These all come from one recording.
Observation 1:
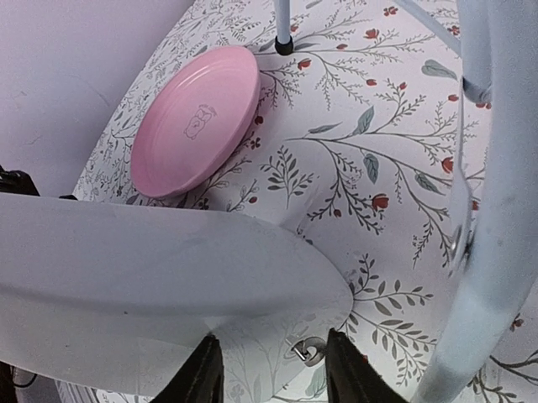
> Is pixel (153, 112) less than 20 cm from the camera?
no
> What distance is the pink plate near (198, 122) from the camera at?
approximately 31.5 cm
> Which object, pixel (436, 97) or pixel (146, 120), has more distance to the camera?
pixel (146, 120)
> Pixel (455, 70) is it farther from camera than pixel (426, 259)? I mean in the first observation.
yes
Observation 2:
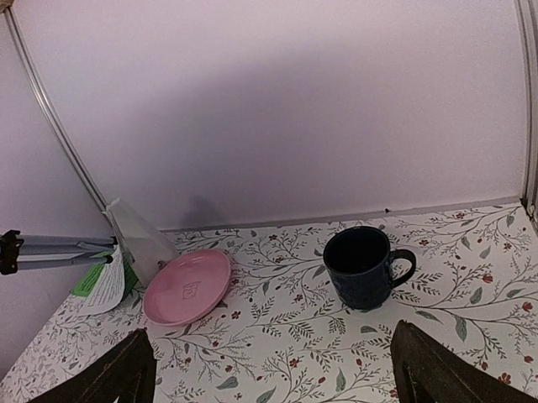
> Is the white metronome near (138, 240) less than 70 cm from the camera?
yes
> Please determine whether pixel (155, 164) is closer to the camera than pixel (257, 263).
no
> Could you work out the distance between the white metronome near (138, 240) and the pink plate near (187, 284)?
approximately 14.1 cm
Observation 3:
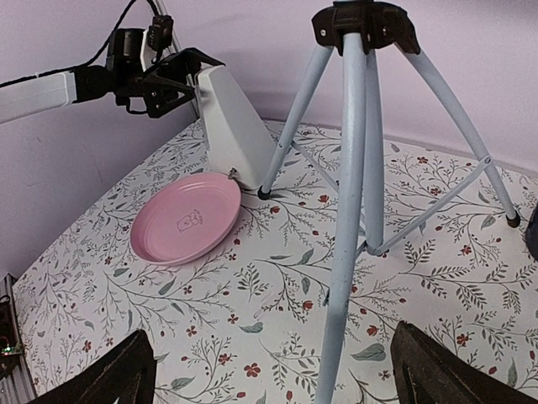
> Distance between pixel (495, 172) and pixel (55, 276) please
approximately 71.6 cm
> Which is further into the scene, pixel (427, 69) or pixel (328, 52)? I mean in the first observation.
pixel (328, 52)
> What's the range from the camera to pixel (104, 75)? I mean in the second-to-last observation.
approximately 59.4 cm
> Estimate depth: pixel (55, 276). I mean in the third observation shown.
approximately 45.1 cm
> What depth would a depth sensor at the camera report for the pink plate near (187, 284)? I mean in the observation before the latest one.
approximately 54.8 cm
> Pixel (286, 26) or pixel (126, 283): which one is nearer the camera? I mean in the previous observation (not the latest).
pixel (286, 26)
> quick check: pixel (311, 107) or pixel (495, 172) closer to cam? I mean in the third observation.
pixel (495, 172)
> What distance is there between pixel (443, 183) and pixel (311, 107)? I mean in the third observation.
approximately 33.0 cm
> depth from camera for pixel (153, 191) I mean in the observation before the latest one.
approximately 76.8 cm
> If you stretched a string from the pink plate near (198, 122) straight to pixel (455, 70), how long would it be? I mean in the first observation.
approximately 26.7 cm
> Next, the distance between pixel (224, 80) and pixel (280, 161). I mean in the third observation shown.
approximately 16.9 cm
